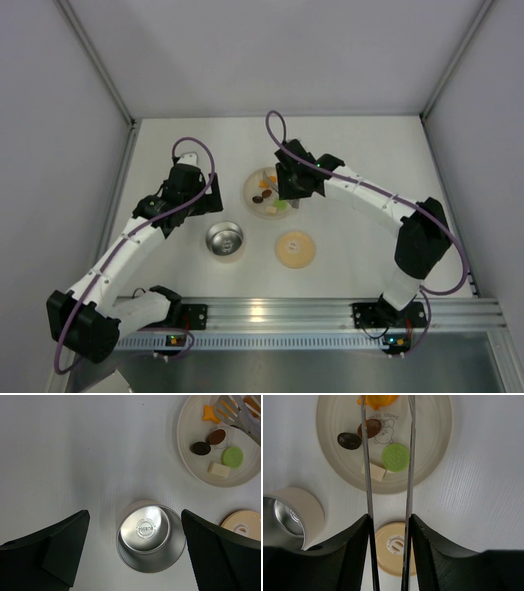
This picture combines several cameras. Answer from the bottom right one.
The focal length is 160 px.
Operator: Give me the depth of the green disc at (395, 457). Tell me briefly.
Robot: Maybe 24.5 cm.
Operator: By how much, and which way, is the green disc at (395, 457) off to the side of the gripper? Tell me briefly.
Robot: I'd say 0.8 cm right.
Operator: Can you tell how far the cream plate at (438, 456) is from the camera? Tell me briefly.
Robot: 23.2 cm.
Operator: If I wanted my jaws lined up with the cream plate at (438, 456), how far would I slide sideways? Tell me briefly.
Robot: My estimate is 7.0 cm right.
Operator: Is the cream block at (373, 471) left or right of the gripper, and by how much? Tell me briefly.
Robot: 2.7 cm left, roughly.
